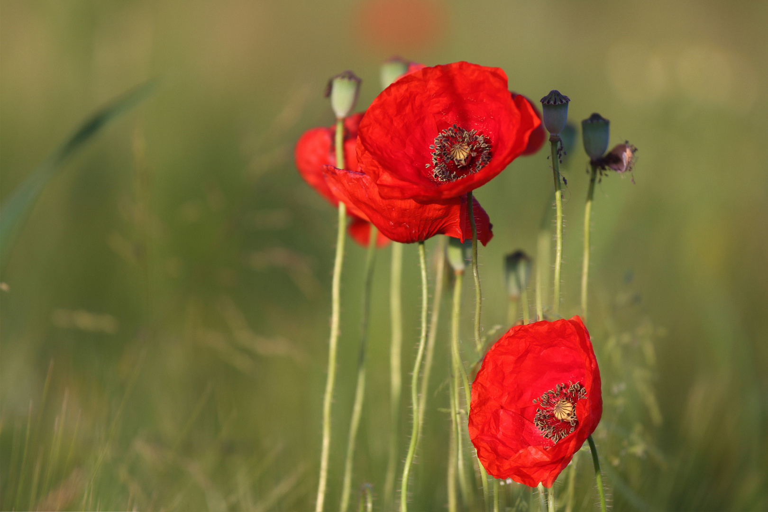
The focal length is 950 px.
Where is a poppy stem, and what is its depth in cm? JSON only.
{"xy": [455, 385], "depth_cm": 36.7}
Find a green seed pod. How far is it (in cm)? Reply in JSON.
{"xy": [343, 93], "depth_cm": 37.2}
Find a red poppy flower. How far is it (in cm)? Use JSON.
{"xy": [443, 131], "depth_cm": 36.0}
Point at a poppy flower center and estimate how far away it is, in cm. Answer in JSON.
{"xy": [458, 153], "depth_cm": 35.1}
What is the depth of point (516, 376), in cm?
34.5
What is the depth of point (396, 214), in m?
0.334
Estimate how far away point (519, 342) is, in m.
0.335
